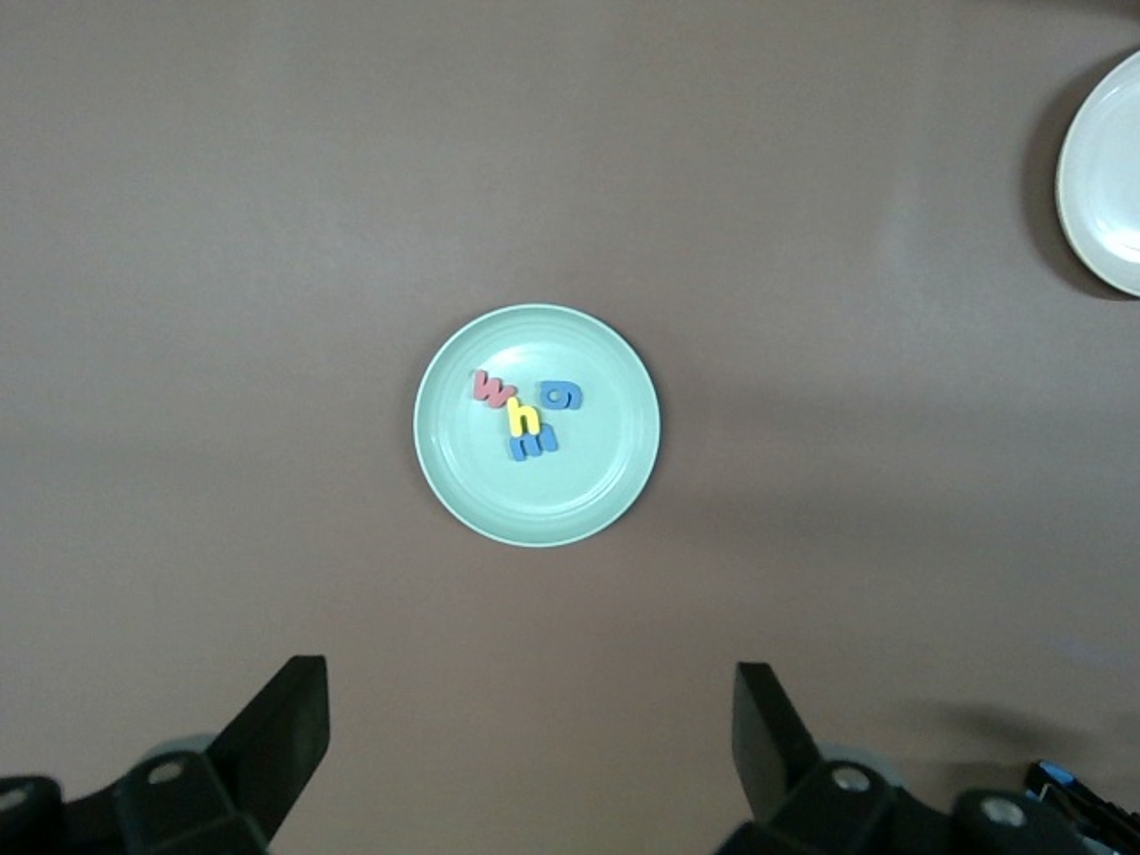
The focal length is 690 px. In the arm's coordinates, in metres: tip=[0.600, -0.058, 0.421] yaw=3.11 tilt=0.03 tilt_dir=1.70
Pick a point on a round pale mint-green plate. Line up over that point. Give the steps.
Round pale mint-green plate: at (547, 497)
Going straight down, the gripper lands at: (561, 448)
Gap right in the image ~ -0.013 m
Gap up in the image ~ -0.042 m
Image right, in the arm's axes = (cos(yaw), sin(yaw)) = (cos(3.11), sin(3.11)) = (-1.000, 0.032)
Image up, in the arm's axes = (-sin(yaw), cos(yaw)) = (-0.032, -1.000)
Move = gap right * image right + gap up * image up = -0.013 * (-1.000, 0.032) + (-0.042) * (-0.032, -1.000) = (0.014, 0.042) m
Target = tip + move = (0.600, -0.058) + (0.014, 0.042) = (0.614, -0.016) m
Length of the move = sqrt(0.014**2 + 0.042**2) = 0.044 m
Already lined up (within 0.02 m)? 0.044 >= 0.02, so no
